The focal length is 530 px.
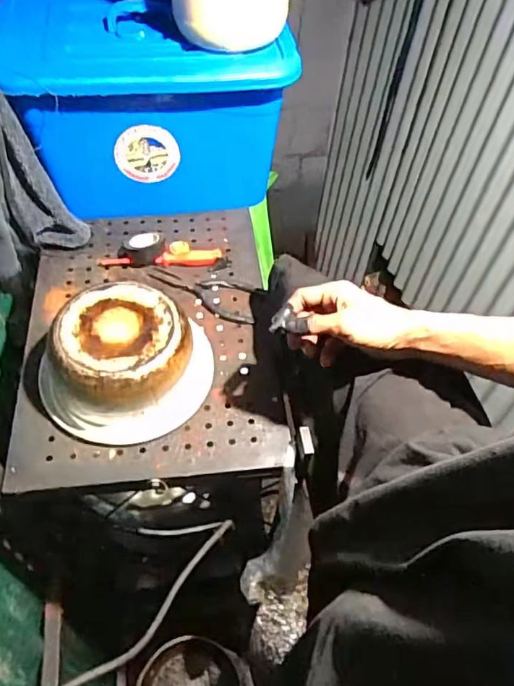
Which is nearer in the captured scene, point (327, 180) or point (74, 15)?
point (74, 15)

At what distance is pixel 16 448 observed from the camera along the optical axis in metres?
0.580

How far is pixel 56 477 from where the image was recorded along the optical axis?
558 mm

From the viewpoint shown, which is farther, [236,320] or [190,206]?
[190,206]

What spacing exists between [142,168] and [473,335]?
0.511 meters

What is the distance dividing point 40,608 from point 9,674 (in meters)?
0.125

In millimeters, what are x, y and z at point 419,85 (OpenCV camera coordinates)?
(481, -762, 1549)

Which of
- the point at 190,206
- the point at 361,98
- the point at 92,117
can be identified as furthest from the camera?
the point at 361,98

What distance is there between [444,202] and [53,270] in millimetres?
1128

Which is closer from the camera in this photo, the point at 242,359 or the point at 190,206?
the point at 242,359

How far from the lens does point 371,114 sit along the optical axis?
1.828m

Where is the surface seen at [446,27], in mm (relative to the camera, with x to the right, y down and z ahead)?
(489, -814, 1351)

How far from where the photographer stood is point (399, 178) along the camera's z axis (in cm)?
178.8

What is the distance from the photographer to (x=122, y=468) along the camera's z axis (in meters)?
0.571

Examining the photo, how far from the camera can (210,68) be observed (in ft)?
2.160

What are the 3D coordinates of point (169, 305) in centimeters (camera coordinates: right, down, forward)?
(-9.9, -4.3, 59.8)

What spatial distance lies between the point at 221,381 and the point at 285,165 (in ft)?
5.862

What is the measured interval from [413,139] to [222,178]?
1.123 metres

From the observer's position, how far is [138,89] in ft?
2.078

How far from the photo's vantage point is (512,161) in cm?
118.3

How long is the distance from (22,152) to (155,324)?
0.292 metres

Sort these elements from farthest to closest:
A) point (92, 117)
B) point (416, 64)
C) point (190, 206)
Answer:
point (416, 64) → point (190, 206) → point (92, 117)

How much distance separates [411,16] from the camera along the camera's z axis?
1.481m
